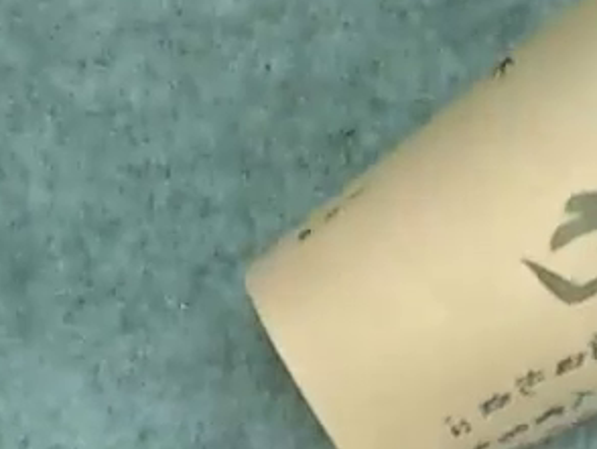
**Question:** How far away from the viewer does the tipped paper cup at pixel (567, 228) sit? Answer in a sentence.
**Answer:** The picture puts the tipped paper cup at pixel (567, 228) at a depth of 145 mm.

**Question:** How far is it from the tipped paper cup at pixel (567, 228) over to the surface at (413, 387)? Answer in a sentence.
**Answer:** In the real scene, the tipped paper cup at pixel (567, 228) and the surface at (413, 387) are separated by 35 mm, point to point.

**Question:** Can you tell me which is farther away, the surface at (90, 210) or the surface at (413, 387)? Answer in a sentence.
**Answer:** Looking at the surface at (90, 210) and the surface at (413, 387), the one further back is the surface at (90, 210).

